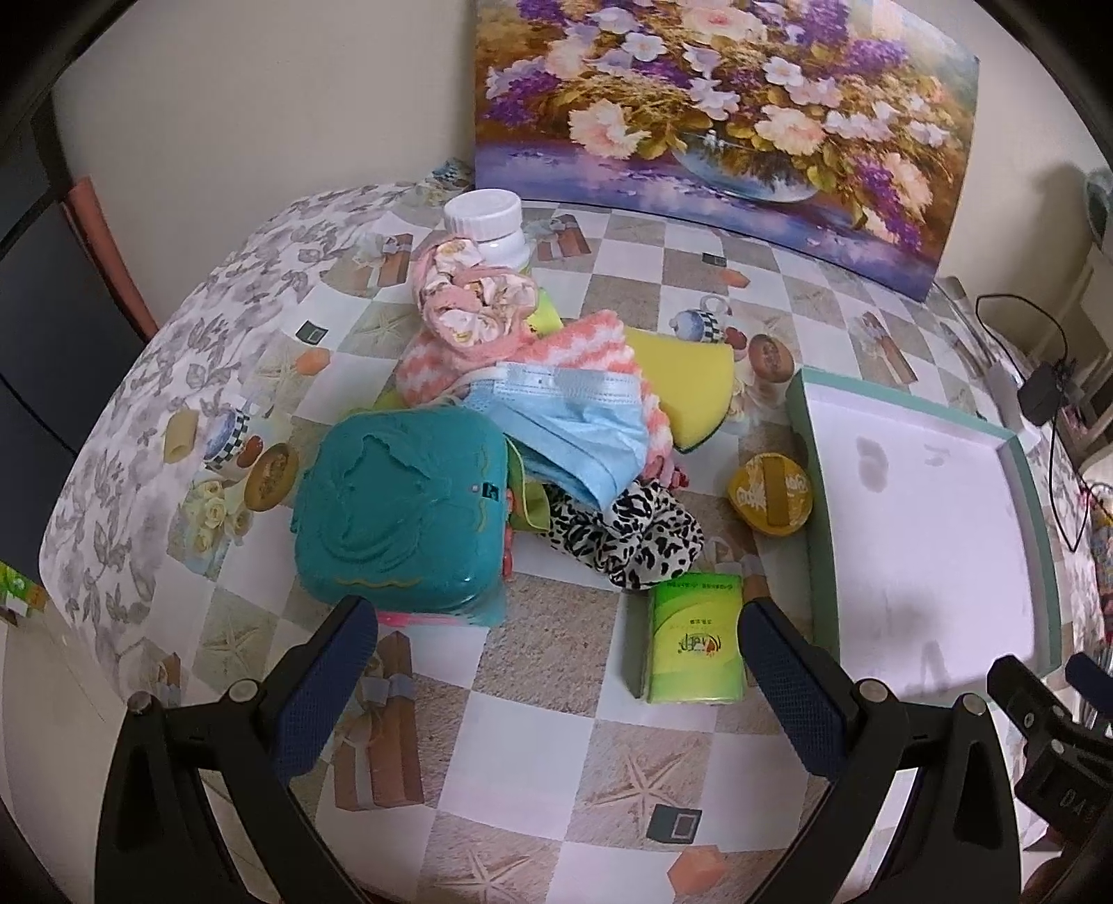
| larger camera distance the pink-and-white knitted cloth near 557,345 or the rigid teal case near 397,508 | pink-and-white knitted cloth |
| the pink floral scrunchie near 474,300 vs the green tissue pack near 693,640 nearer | green tissue pack |
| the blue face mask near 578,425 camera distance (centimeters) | 19 |
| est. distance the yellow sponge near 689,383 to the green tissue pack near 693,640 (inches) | 5 |
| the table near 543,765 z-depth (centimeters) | 17 |
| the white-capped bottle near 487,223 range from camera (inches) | 9 |
